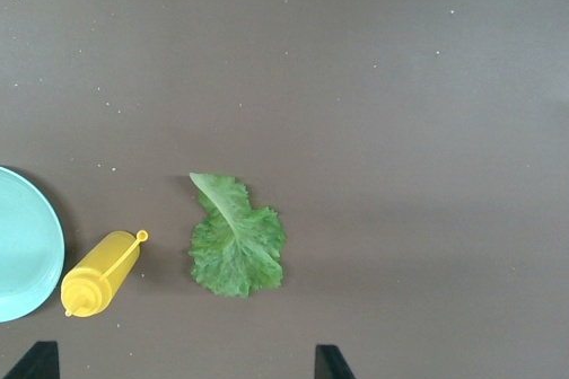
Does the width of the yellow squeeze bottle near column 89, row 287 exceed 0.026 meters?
Yes.
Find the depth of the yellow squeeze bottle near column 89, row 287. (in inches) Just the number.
15.4
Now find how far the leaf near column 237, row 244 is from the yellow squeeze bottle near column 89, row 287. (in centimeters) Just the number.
19.2
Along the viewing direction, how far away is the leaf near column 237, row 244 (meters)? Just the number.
0.522
